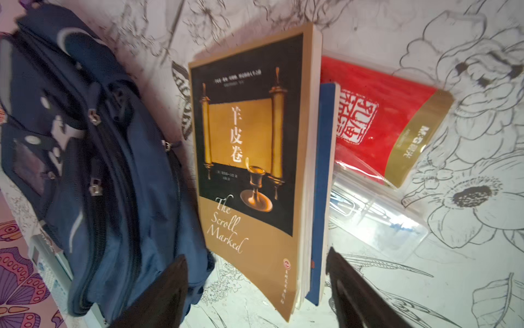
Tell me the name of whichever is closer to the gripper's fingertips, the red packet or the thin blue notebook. thin blue notebook
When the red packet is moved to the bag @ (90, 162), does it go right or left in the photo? left
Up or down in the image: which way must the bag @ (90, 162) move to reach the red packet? up
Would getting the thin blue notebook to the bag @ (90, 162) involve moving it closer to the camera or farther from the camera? farther
